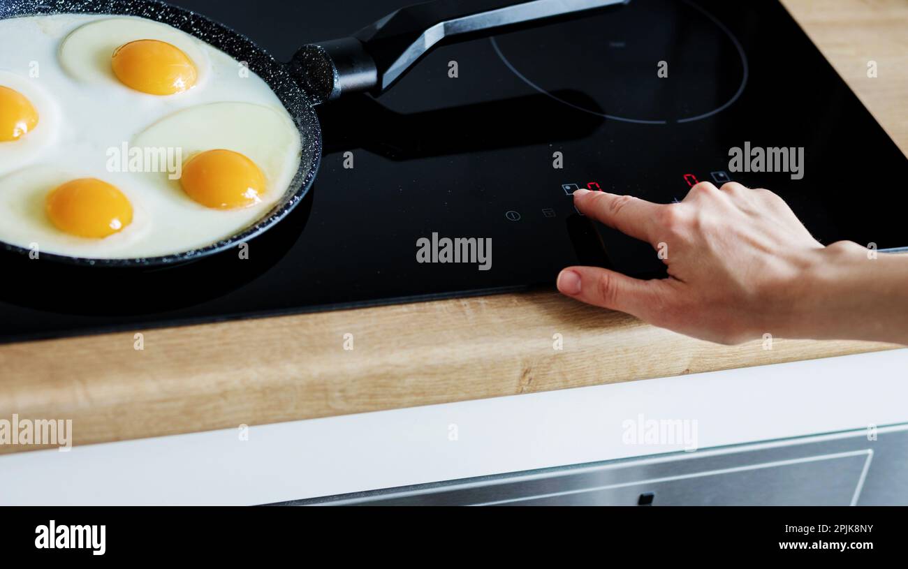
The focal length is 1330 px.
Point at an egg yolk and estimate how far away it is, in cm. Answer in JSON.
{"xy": [89, 208], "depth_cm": 64.2}
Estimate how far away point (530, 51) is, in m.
0.854
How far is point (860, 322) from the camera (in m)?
0.661
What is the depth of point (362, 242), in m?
0.687
